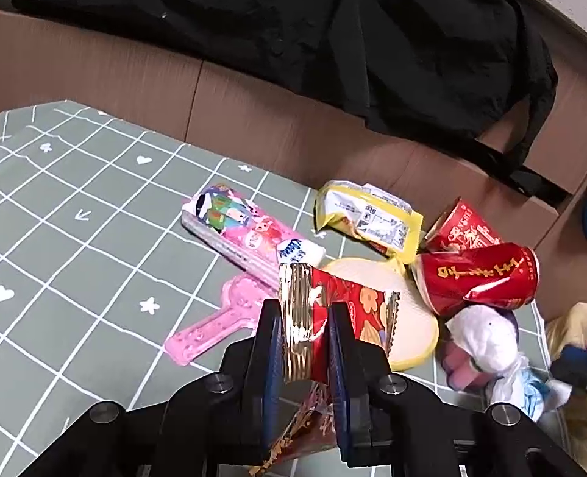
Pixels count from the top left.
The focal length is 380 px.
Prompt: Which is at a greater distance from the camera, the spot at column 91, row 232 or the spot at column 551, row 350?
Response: The spot at column 551, row 350

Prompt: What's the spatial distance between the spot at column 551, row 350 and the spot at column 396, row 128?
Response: 33.0 centimeters

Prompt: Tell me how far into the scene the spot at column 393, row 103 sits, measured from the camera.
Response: 32.8 centimeters

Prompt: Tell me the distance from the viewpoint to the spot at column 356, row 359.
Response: 9.1 centimeters

